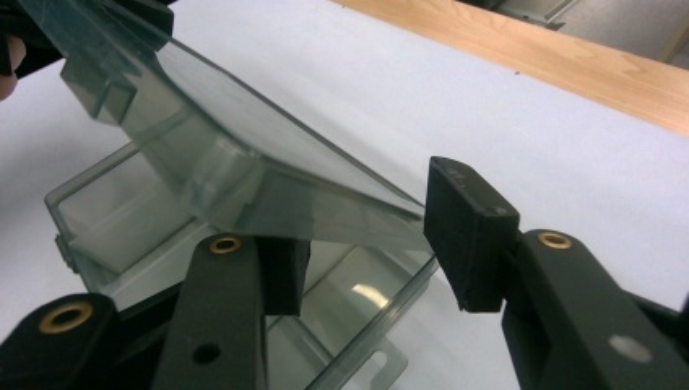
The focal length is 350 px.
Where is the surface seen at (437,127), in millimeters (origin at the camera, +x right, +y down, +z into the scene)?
(68, -49, 254)

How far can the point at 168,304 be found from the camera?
0.07 meters

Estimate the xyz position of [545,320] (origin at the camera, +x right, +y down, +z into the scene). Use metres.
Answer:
(0.036, 0.022, 0.062)

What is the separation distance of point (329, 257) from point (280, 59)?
220mm

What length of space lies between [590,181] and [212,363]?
23.5 centimetres

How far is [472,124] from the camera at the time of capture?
0.25 meters

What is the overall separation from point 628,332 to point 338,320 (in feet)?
0.48

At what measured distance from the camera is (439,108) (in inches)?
10.47

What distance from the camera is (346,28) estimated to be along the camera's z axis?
35.3cm

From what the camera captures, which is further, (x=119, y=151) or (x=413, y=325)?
(x=119, y=151)

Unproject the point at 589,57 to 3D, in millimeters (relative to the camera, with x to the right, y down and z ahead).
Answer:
(214, -121, 305)

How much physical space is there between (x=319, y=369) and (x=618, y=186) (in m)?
0.20

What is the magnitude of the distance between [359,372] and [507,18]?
362 mm

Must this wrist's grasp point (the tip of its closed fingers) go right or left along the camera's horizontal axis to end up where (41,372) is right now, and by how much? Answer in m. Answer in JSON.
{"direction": "left", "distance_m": 0.051}

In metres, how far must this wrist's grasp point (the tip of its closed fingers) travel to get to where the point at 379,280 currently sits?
0.09

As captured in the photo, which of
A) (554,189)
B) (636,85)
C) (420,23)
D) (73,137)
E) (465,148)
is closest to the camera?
(554,189)

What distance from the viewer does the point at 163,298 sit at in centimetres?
7.1

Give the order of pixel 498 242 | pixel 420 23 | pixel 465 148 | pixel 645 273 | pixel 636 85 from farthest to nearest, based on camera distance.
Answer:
pixel 420 23, pixel 636 85, pixel 465 148, pixel 645 273, pixel 498 242

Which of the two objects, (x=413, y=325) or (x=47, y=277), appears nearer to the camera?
(x=413, y=325)

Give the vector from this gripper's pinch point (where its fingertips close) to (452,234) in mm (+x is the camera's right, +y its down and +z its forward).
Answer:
(19, 2, -23)

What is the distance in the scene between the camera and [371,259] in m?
0.20

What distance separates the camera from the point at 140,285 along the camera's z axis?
172 millimetres

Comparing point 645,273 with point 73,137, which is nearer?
point 645,273

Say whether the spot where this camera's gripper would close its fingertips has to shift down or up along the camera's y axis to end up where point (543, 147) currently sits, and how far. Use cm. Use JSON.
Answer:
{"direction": "up", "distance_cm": 4.0}

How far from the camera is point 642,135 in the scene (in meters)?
0.23

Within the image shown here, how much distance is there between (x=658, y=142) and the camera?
8.64 inches

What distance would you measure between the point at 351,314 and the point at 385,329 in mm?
41
